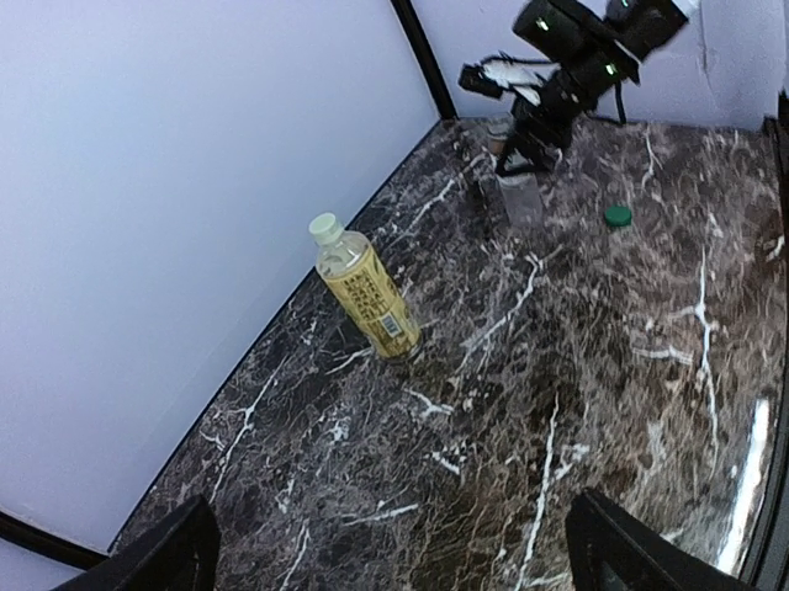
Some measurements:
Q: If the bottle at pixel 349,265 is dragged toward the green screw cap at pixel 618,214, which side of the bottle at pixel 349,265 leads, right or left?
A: right
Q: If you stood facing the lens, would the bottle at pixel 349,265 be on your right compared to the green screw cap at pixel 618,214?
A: yes
